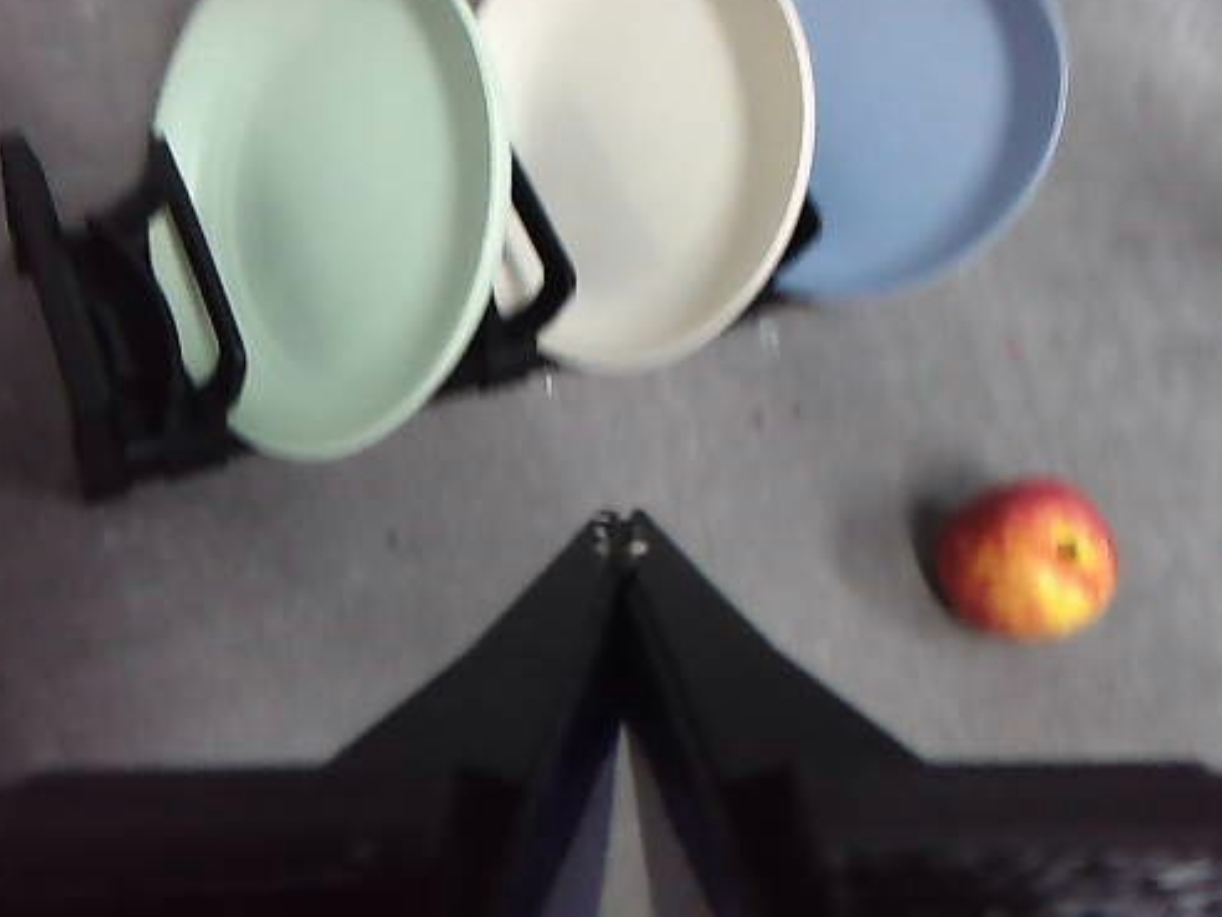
If the image were rotated a full 360 degrees, which side would the apple be on, right or left?
a. left
b. right
-> b.
If the green plate located at <329, 123> were pushed to the left in the image, would it end up nearer the photo's centre?
a. no
b. yes
-> a.
For a narrow frame that holds only half the photo, right or left, which half should go in so the apple is included?
a. left
b. right
-> b.
